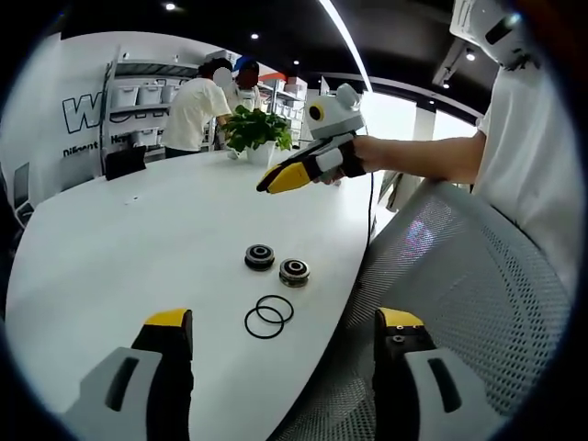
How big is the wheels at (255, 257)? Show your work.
True size ≈ 4.2 cm
Edge pixels: (244, 257), (274, 257)
Apparent size = 274 − 244 = 30 px
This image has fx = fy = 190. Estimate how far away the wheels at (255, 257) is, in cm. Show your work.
Depth = focal length × true size / apparent size = 190 × 4.2 / 30 = 26.6 cm
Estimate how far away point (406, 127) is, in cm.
450.6
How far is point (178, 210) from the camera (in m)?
0.402
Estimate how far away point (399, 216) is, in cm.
34.1
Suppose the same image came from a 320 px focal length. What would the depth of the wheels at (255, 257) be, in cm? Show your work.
Depth = focal length × true size / apparent size = 320 × 4.2 / 30 = 44.8 cm
